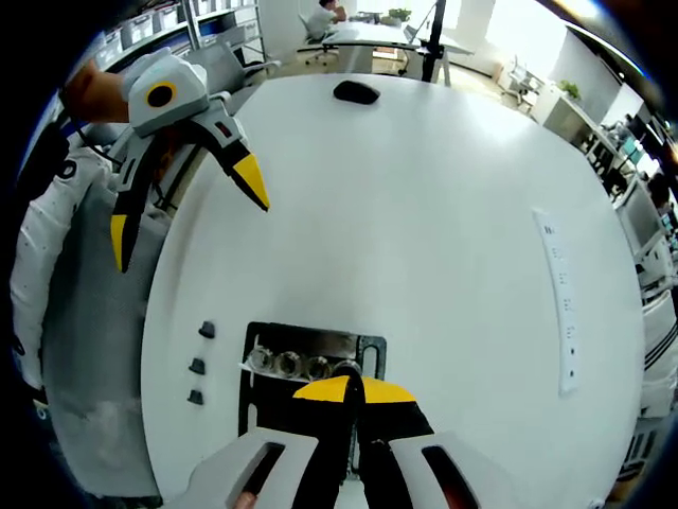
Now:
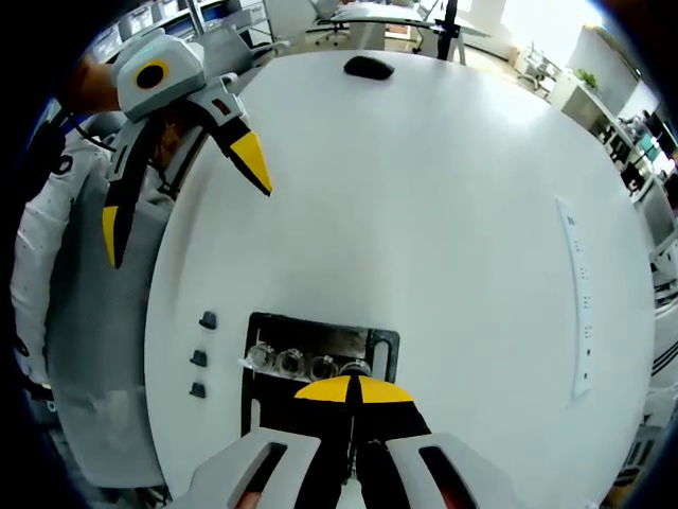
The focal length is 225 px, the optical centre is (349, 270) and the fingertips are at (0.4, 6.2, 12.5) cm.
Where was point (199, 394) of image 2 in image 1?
[197, 400]
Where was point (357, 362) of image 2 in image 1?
[348, 361]
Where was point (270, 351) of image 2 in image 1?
[269, 354]
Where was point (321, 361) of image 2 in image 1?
[316, 361]
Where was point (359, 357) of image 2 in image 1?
[350, 358]
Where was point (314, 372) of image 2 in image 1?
[310, 372]
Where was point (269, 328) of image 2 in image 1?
[266, 334]
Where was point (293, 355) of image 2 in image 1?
[291, 357]
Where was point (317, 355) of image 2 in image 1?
[311, 356]
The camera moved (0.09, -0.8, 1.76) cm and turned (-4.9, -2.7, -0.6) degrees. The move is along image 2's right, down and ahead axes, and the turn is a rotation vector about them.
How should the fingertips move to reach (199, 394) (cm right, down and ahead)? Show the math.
Same point in image 1: (197, 400)
Lens distortion: too large to triangulate
Depth by eye ~ 17.0 cm
Right of the camera ~ -15.7 cm
Down from the camera ~ 12.9 cm
From the fingertips = (right, down, depth) - fingertips = (-15.7, 12.9, 17.0) - (0.4, 6.2, 12.5) = (-16.1, 6.7, 4.5) cm
Between the fingers? no
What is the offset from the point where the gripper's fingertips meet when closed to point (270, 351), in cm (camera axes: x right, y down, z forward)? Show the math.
Same point in image 1: (269, 354)
Lens distortion: small
With the camera's turn undone = (269, 354) rotated by (4.9, 2.7, 0.6) degrees = (282, 331)
Parallax in y = 331 - 351 = -20 px
Pixels from centre = 331 - 270 = 61 px
Depth = (focal length * move down - pixels from centre * move ahead) / parallax = (225 * (-0.8) - 61 * 1.76) / (-20) = (-180 - 107.36) / (-20) = -287.36 / (-20) = 14.4 cm
Right of the camera ~ -5.5 cm
Down from the camera ~ 5.7 cm
From the fingertips = (right, down, depth) - fingertips = (-5.5, 5.7, 14.4) - (0.4, 6.2, 12.5) = (-5.9, -0.5, 1.9) cm
Between the fingers? no
